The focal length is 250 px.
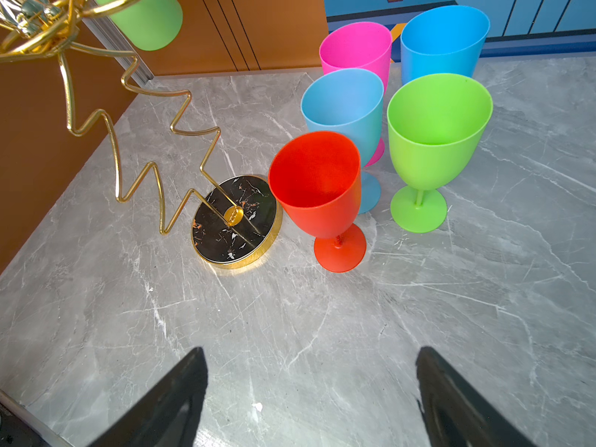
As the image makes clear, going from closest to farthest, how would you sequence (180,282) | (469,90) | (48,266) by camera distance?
(469,90), (180,282), (48,266)

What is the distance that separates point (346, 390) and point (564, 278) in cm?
27.1

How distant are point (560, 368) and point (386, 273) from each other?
0.600ft

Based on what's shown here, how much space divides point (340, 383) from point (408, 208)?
0.23 metres

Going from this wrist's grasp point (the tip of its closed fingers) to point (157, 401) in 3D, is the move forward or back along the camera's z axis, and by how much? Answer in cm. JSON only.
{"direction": "back", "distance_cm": 2.4}

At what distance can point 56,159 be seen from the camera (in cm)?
64.8

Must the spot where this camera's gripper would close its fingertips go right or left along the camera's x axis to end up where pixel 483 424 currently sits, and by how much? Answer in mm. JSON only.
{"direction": "right", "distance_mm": 40}

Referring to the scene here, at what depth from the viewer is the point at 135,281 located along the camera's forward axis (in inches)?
17.51

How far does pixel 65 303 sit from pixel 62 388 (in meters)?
0.14

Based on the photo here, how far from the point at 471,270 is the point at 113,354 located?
0.51 metres

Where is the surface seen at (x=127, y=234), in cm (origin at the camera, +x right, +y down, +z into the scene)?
(-32.7, 1.8, 50.3)

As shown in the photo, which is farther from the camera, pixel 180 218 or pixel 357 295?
pixel 180 218

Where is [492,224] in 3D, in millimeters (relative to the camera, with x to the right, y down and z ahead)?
(252, 1, 310)

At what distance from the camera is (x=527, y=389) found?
0.24 metres

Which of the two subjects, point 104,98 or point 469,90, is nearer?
point 469,90

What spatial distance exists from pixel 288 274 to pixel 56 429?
375 millimetres

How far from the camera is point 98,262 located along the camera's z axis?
492 millimetres

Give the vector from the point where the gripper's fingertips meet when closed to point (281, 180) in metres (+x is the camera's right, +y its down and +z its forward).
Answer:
(-0.020, -0.088, 0.152)

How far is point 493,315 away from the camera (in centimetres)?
27.1

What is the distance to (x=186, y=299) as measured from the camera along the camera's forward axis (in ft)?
1.31

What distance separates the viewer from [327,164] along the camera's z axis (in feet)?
0.87

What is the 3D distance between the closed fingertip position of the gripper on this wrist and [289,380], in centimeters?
24.8

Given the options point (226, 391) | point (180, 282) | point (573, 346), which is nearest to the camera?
point (573, 346)

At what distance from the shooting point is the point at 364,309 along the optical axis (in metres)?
0.32

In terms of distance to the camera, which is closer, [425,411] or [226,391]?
[425,411]

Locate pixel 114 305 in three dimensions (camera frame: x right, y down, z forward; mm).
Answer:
(-302, 127, 436)

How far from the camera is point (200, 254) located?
0.40 m
